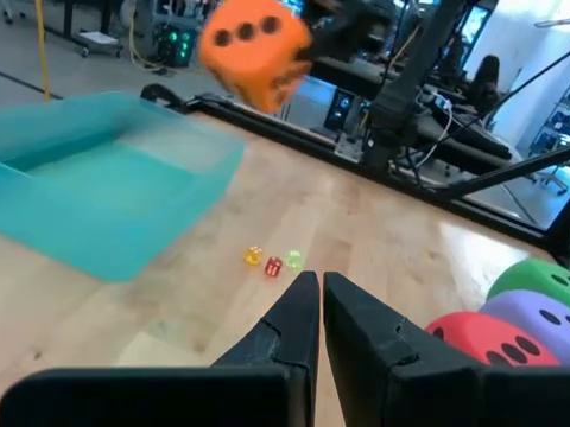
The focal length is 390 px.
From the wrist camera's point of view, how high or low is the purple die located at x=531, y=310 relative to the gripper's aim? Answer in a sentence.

In the gripper's frame, the purple die located at x=531, y=310 sits relative to its pointing line, up or down, at 11.6 centimeters down.

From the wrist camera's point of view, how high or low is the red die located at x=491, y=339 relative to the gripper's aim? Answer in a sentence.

In the gripper's frame, the red die located at x=491, y=339 sits relative to its pointing line, up or down, at 10.3 centimeters down.

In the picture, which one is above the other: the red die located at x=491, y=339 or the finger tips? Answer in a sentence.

In the picture, the finger tips are above the red die located at x=491, y=339.

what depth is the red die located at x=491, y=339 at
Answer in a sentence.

From the viewpoint of this photo, the red die located at x=491, y=339 is 24.6 centimeters away.

